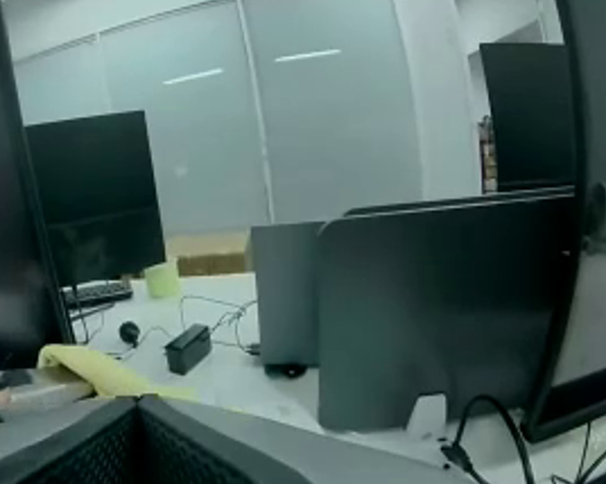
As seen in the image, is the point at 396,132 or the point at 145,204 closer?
the point at 145,204

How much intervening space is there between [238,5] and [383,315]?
108.19 inches

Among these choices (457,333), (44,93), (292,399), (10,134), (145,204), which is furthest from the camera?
(44,93)

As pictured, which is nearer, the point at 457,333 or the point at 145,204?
the point at 457,333

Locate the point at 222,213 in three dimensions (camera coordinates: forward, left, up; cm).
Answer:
(267.6, 61.6, 22.3)

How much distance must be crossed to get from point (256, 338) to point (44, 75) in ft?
10.022

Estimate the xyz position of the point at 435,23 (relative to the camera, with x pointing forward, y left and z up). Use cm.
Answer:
(257.0, -114.9, 162.8)

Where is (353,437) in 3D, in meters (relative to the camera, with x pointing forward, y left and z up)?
(0.398, -0.072, -0.224)

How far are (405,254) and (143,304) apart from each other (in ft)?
2.248

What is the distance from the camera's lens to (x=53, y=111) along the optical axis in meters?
2.263

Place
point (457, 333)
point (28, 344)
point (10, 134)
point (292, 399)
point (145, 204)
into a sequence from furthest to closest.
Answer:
point (145, 204)
point (292, 399)
point (457, 333)
point (28, 344)
point (10, 134)

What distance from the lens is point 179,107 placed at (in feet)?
7.987

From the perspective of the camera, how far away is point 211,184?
261.0 centimetres

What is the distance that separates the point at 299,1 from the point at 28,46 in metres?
2.389

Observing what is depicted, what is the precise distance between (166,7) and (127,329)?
106.22 inches

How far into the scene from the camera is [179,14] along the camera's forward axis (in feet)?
7.427

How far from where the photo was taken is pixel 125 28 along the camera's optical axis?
2212 millimetres

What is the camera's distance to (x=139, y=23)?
2.224 meters

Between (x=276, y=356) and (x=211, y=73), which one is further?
(x=211, y=73)

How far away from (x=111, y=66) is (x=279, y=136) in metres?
1.487

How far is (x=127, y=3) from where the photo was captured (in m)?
2.166

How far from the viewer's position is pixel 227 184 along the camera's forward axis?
262.5 cm

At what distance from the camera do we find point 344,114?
263.2 cm
